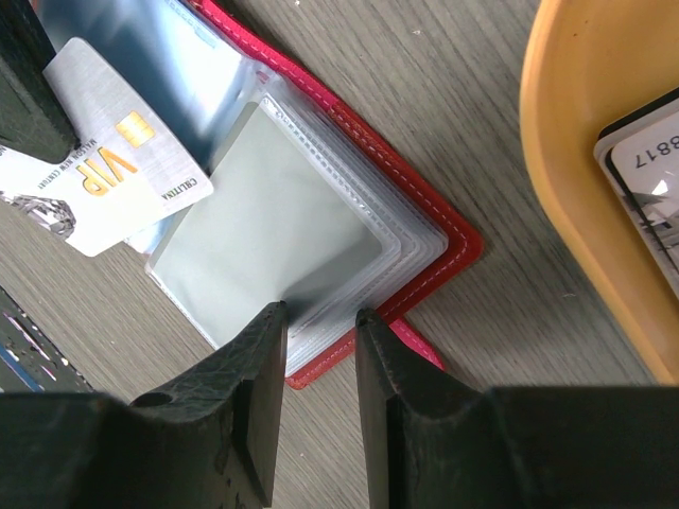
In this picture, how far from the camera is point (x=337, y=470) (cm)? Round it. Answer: Around 21 cm
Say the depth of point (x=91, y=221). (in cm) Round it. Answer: Around 17 cm
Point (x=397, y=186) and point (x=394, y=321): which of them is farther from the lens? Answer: Point (x=394, y=321)
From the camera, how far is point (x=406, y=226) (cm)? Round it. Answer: Around 12 cm
